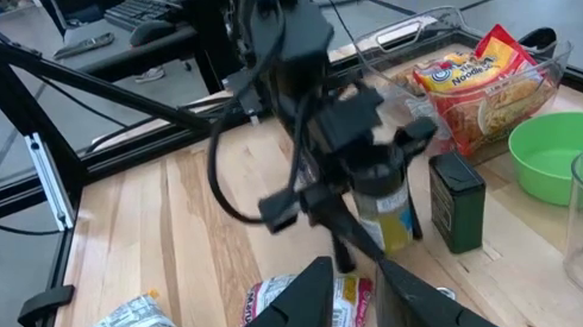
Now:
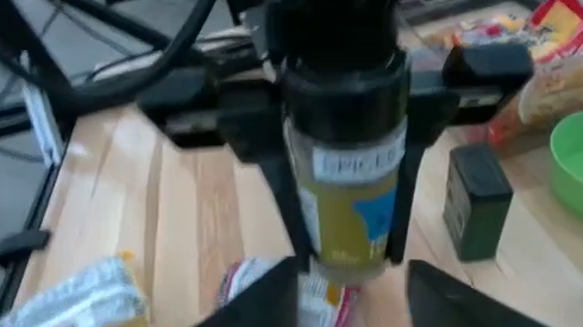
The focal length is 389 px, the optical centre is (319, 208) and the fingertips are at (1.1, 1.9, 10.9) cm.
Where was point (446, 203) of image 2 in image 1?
[433, 208]
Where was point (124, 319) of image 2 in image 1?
out of view
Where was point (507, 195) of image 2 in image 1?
[481, 186]
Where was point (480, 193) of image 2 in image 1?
[458, 188]
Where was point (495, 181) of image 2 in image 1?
[469, 176]
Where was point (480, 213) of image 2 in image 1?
[461, 206]
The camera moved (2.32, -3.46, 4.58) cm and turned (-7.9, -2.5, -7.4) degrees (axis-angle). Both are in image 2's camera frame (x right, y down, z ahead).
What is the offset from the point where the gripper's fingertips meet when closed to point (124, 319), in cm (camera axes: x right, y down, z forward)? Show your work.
In image 1: out of view, so can't triangulate
Depth ≈ 30.2 cm
Right of the camera ≈ -15.3 cm
Down from the camera ≈ 8.7 cm
Offset = (right, down, depth) − fingertips = (-15.3, 8.7, 30.2) − (1.1, 1.9, 10.9) = (-16.4, 6.8, 19.3) cm
Between the fingers? no
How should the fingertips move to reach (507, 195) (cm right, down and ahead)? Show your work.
In image 1: (481, 186)
Lens distortion: small
With the camera's turn undone = (481, 186) rotated by (7.9, 2.5, 7.4) degrees = (509, 154)
Parallax in y = 154 − 195 = -41 px
Pixels from centre = 154 − 208 = -54 px
Depth = (focal length × move down − pixels from centre × move ahead) / parallax = (389 × (-3.46) − (-54) × 4.58) / (-41) = (-1345.94 − (-247.32)) / (-41) = -1098.62 / (-41) = 26.8 cm
Right of the camera = (x − centre x) × depth / focal length = (507 − 319) × 26.8 / 389 = 13.0 cm
Down from the camera = (y − centre y) × depth / focal length = (195 − 208) × 26.8 / 389 = -0.9 cm
Offset = (right, down, depth) − fingertips = (13.0, -0.9, 26.8) − (1.1, 1.9, 10.9) = (11.9, -2.8, 15.9) cm
Between the fingers? no
